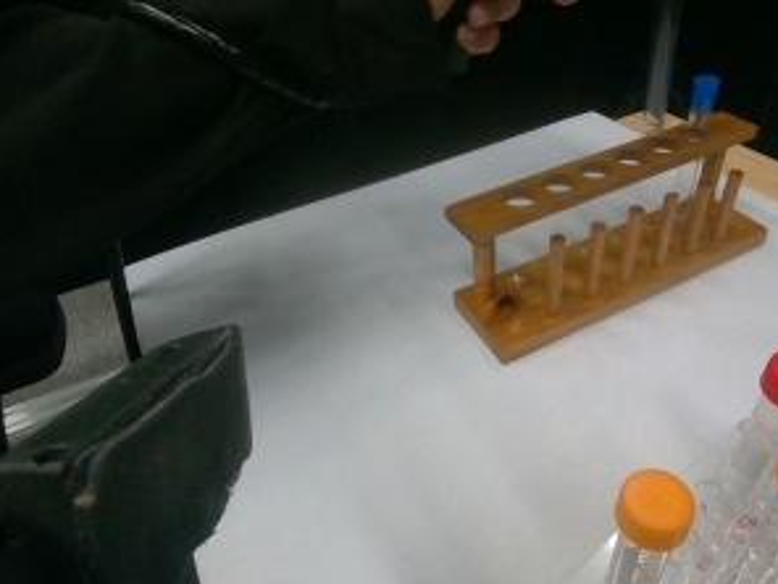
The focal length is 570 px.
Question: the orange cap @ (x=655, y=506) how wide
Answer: 20 millimeters.

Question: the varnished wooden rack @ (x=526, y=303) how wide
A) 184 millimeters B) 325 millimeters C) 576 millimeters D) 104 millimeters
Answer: D)

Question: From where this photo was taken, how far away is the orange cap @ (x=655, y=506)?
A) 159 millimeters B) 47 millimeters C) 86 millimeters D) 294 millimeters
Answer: A)

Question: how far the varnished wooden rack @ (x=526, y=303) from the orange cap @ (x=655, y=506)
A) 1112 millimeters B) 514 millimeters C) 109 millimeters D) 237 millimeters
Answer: D)

